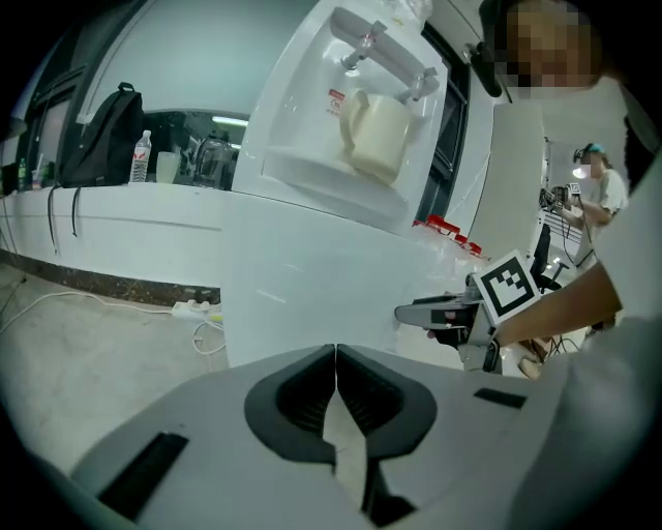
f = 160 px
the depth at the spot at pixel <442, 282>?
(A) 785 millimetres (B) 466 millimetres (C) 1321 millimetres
B
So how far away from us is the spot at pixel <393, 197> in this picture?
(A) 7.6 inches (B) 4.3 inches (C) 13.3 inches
A
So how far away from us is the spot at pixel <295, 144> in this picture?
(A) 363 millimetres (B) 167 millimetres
B
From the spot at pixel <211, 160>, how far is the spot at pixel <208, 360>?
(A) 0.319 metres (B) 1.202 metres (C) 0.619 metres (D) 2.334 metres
C
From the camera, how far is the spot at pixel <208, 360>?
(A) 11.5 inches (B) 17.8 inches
A
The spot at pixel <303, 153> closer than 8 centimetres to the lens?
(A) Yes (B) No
B
